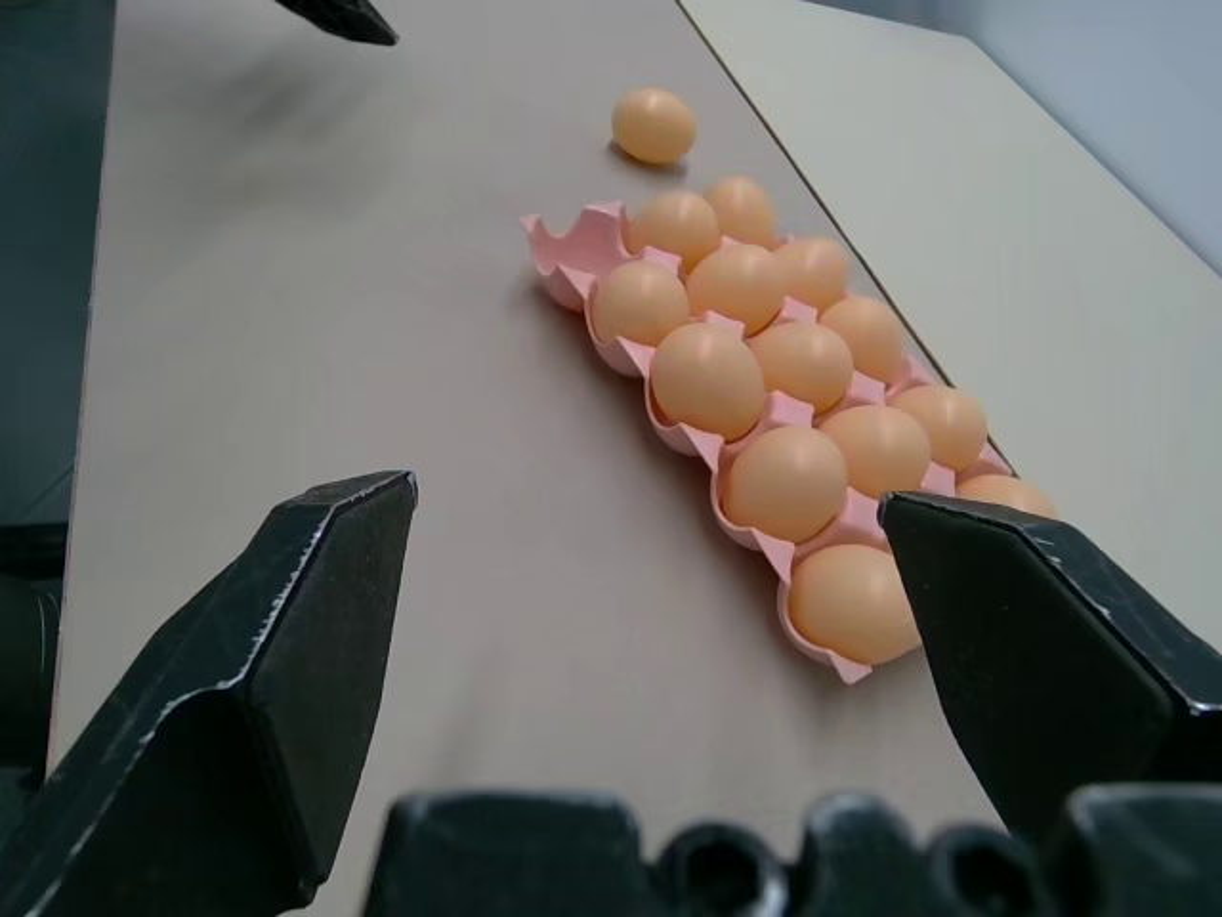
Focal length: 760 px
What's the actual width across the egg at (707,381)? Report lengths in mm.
43 millimetres.
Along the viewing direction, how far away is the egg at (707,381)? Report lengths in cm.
26.8 centimetres.
